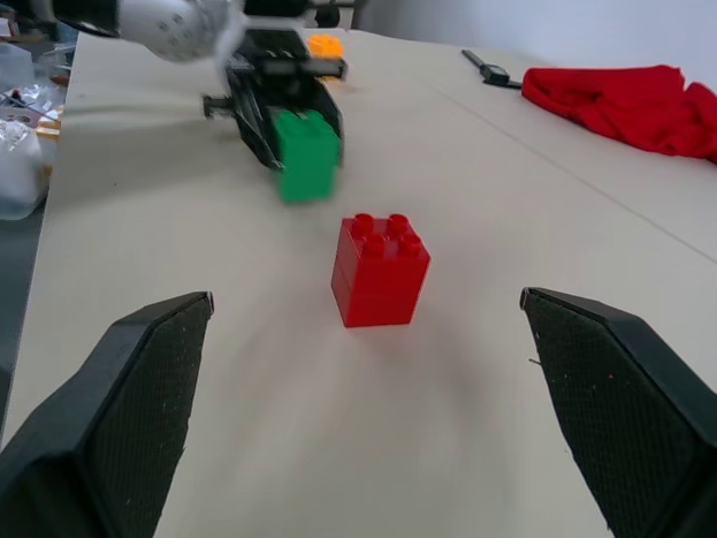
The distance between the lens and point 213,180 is 28.8 cm.
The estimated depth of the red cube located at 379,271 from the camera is 18.6 cm.
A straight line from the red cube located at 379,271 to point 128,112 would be 28.1 cm long.
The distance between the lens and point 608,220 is 33.7 cm.
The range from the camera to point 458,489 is 14.9 cm.
